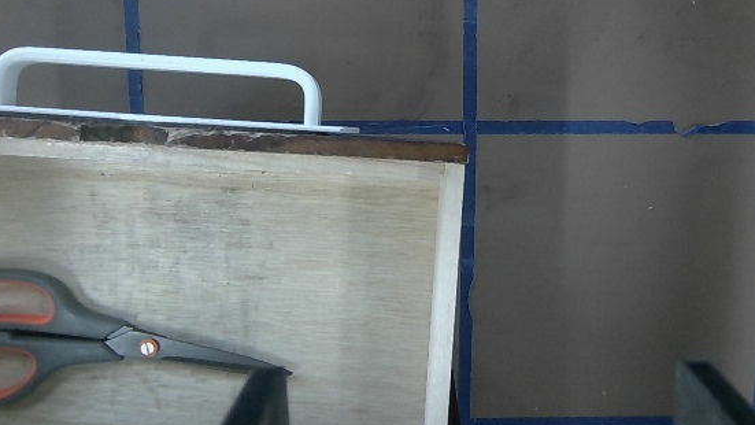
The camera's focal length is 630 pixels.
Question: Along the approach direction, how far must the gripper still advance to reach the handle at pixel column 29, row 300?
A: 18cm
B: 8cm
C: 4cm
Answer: A: 18cm

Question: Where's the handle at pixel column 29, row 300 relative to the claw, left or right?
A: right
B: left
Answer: B: left

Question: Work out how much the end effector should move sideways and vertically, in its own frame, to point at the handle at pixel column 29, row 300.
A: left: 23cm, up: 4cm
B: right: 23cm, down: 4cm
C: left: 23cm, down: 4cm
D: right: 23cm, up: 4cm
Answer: C: left: 23cm, down: 4cm

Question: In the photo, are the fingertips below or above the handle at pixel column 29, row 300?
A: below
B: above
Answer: A: below

